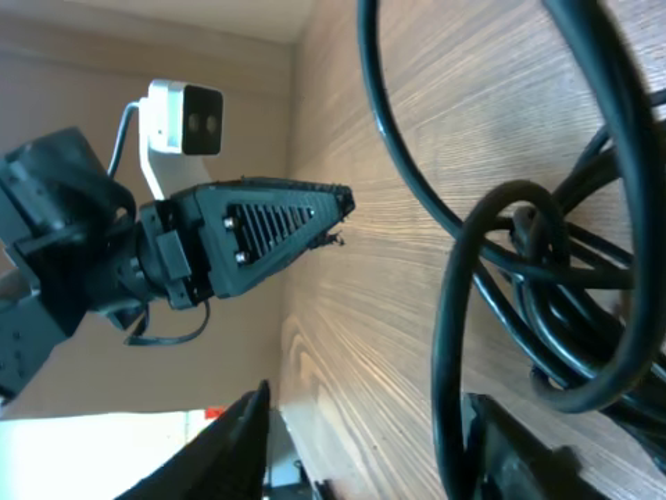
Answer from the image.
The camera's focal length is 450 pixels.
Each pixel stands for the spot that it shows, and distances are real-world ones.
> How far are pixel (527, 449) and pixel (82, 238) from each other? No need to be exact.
30 centimetres
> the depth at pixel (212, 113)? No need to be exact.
29 centimetres
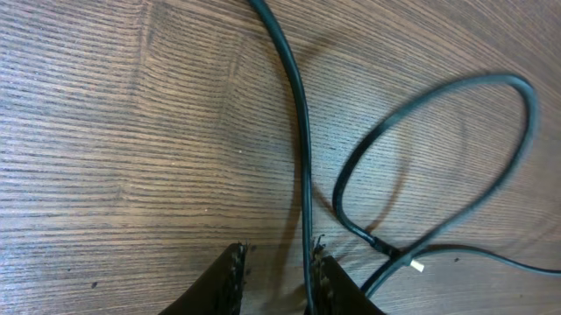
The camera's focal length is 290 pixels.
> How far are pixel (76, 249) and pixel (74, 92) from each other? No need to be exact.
6 centimetres
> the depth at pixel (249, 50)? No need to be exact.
13 centimetres
